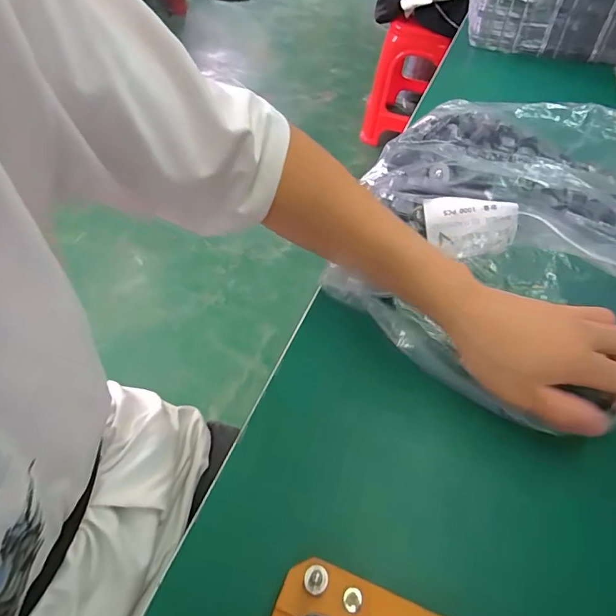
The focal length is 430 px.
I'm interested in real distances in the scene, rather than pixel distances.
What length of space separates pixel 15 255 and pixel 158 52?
136 millimetres

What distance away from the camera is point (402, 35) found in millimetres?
1431

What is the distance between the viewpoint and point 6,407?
244 millimetres

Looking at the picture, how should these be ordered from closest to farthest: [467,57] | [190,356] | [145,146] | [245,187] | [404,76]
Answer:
[145,146], [245,187], [467,57], [190,356], [404,76]

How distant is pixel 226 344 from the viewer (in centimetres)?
116.9

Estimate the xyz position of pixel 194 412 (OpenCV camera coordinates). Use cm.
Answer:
(-11.3, 10.3, 45.9)

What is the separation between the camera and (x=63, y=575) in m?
0.32

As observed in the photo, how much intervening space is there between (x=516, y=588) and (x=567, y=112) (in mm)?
407

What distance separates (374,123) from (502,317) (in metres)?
1.60

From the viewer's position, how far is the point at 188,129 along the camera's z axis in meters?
0.26

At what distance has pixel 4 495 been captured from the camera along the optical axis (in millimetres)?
252

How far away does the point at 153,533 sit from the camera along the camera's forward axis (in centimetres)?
36.5

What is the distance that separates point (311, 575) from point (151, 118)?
257mm

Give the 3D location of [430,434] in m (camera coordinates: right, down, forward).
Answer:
(0.084, 0.084, 0.296)

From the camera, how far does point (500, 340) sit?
0.27 m

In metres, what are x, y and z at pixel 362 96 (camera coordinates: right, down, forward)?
(0.241, -0.938, 1.823)

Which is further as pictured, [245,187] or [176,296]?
[176,296]

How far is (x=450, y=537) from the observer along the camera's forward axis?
0.27 metres

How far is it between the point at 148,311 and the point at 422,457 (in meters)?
1.09

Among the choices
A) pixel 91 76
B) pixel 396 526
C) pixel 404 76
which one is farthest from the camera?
pixel 404 76

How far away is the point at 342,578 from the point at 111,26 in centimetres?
30.6

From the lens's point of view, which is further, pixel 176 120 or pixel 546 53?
pixel 546 53
